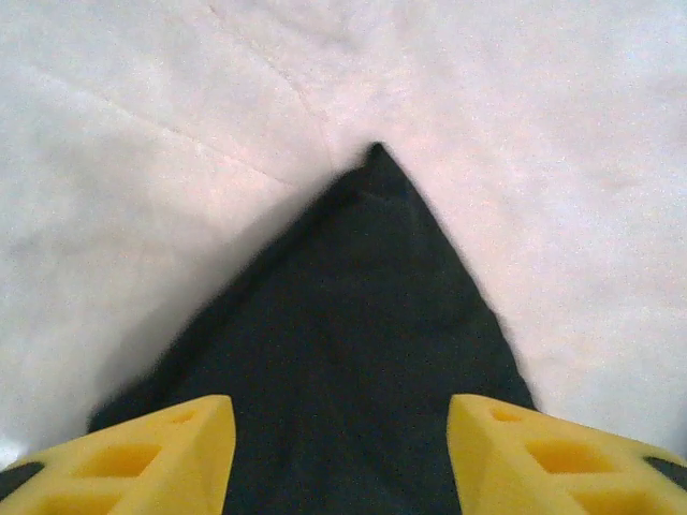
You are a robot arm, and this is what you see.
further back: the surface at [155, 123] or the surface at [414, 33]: The surface at [414, 33].
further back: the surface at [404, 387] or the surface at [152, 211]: The surface at [404, 387].
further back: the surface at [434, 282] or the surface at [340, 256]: The surface at [434, 282].
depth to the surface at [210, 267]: 7.0 inches.
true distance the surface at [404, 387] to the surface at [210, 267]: 5.1 inches.
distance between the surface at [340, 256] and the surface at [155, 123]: 3.8 inches.
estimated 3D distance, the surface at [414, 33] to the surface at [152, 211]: 5.8 inches.
